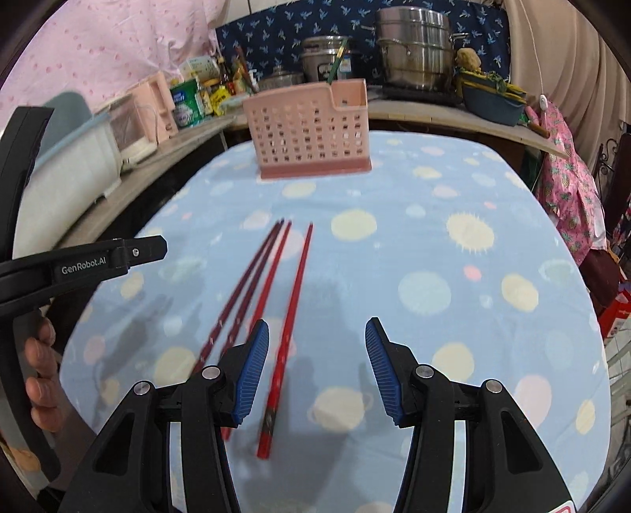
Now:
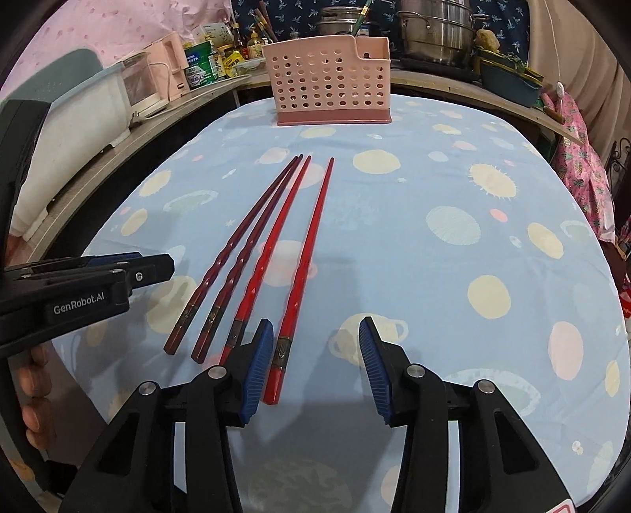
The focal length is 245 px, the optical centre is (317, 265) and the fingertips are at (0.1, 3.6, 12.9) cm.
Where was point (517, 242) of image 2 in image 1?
[488, 301]
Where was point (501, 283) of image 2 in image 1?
[466, 348]
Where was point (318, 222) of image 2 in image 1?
[297, 298]
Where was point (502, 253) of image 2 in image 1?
[471, 316]
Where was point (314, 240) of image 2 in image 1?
[293, 317]
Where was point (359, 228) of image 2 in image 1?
[334, 304]
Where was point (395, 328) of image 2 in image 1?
[362, 399]
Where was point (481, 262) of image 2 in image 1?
[449, 329]
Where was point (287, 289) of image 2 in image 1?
[271, 367]
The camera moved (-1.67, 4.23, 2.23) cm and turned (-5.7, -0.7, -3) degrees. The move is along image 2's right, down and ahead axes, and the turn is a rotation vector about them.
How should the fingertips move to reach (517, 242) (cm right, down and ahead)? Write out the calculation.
Same point in image 1: (488, 301)
Lens distortion: too large to triangulate
Estimated depth ≈ 15.7 cm
Right of the camera ≈ 17.1 cm
Down from the camera ≈ -2.0 cm
From the fingertips = (right, down, depth) − fingertips = (17.1, -2.0, 15.7) − (0.1, 3.6, 12.9) = (17.0, -5.6, 2.8) cm
Between the fingers? no
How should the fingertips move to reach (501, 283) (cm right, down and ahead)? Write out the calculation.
Same point in image 1: (466, 348)
Lens distortion: too large to triangulate
Estimated depth ≈ 13.9 cm
Right of the camera ≈ 13.3 cm
Down from the camera ≈ 1.3 cm
From the fingertips = (right, down, depth) − fingertips = (13.3, 1.3, 13.9) − (0.1, 3.6, 12.9) = (13.2, -2.3, 1.0) cm
Between the fingers? no
